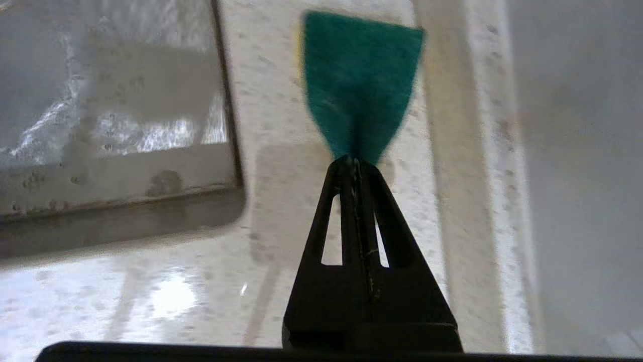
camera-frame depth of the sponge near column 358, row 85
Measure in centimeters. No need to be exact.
I'd estimate 15 centimetres.

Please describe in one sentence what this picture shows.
A black gripper is positioned over a speckled countertop, with a green pad at its tip and the corner of a metal basin at the left.

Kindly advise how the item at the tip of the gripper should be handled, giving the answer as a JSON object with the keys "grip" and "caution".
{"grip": "Close the jaws gently but firmly on the near edge of the item.", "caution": "Keep the jaws from scraping the countertop."}

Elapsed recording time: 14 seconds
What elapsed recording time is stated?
The stated elapsed recording time is 14 seconds.

